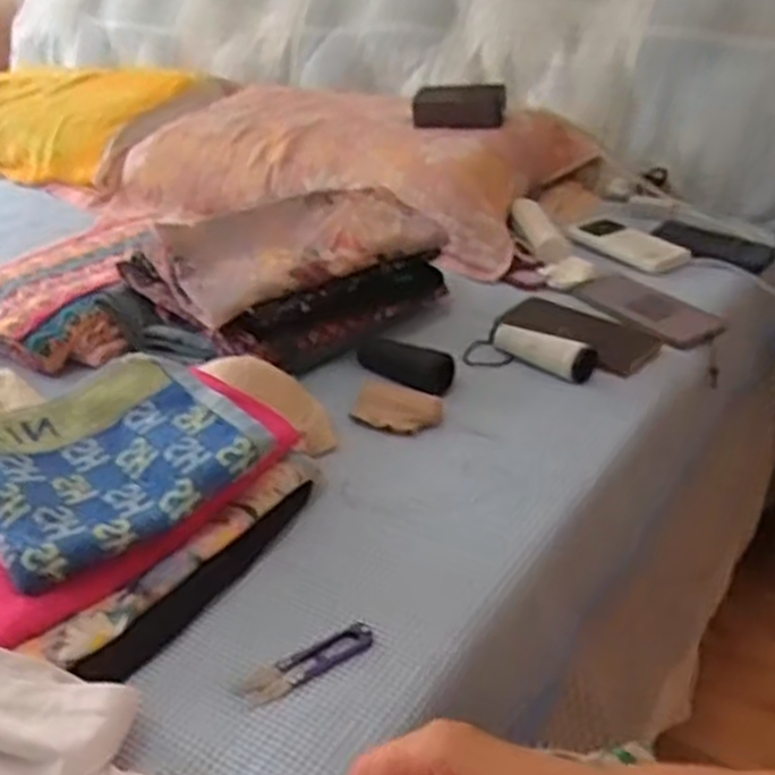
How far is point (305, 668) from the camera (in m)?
0.574
